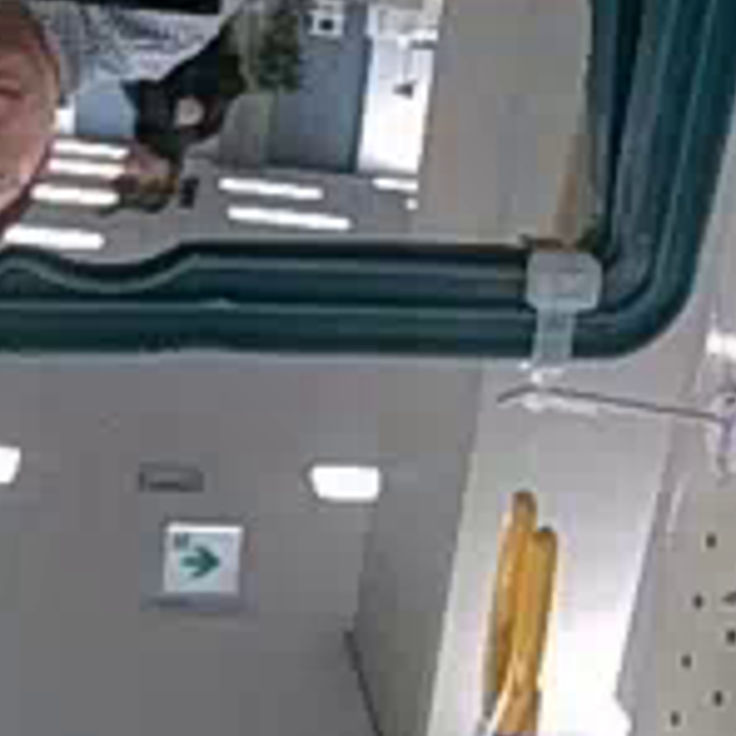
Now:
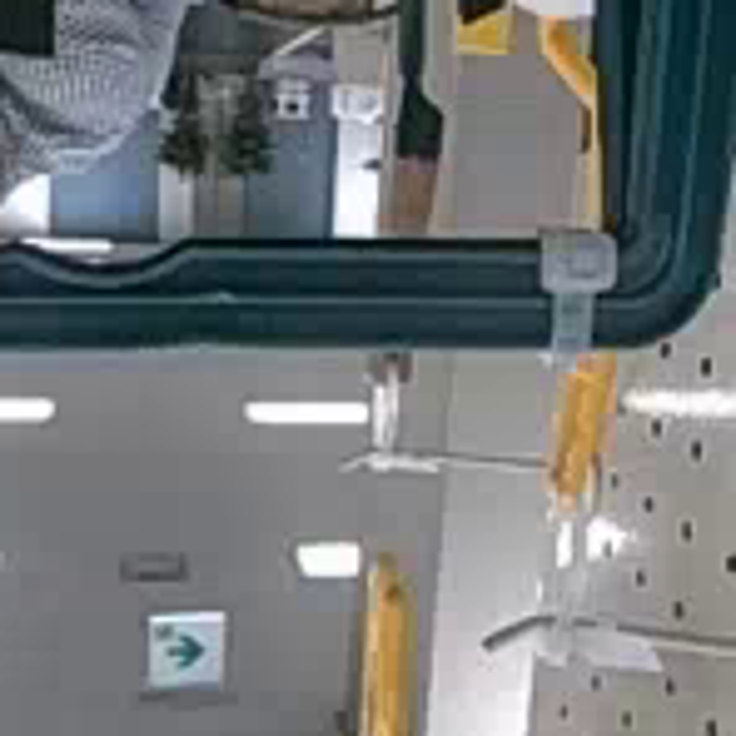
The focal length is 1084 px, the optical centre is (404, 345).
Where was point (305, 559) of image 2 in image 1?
[320, 479]
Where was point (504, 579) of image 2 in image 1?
hidden
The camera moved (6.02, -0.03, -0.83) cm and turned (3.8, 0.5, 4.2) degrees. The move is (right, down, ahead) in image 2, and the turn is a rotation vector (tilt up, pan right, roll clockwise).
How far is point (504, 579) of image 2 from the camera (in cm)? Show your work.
In image 1: hidden, so can't triangulate
Depth ≈ 227.7 cm
